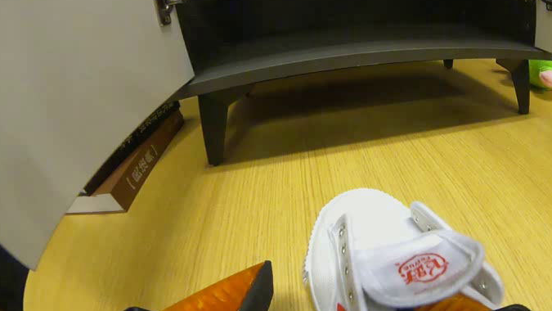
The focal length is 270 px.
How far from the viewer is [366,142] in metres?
0.30

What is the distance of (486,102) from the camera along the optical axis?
11.80 inches

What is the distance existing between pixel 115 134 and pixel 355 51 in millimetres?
225

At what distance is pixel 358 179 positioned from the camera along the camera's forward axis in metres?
0.25

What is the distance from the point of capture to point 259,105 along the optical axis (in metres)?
0.48

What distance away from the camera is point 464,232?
0.15 metres

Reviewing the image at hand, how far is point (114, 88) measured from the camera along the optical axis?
148mm

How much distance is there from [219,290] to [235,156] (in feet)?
0.82

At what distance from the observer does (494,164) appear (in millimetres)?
200

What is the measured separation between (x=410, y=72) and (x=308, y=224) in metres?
0.43

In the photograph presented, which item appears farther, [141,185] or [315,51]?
[141,185]

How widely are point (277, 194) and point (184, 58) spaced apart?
0.618ft

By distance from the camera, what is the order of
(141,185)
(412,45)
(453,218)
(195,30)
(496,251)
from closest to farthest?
(496,251) → (453,218) → (412,45) → (195,30) → (141,185)

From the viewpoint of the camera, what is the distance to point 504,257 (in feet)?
0.40

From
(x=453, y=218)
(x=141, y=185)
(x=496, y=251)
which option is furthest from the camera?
(x=141, y=185)

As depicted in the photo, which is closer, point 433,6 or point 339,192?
point 339,192

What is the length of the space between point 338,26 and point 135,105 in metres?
0.38

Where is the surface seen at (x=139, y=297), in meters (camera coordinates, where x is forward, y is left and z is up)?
(0.189, 0.140, -0.148)

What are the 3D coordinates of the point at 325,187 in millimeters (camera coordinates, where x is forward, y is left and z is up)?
(256, -49, -37)

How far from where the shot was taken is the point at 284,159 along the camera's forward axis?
31.9 centimetres

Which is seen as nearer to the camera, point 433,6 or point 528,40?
point 528,40

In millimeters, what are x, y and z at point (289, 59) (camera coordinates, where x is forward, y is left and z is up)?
(246, -10, 109)

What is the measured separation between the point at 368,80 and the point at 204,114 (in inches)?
12.89
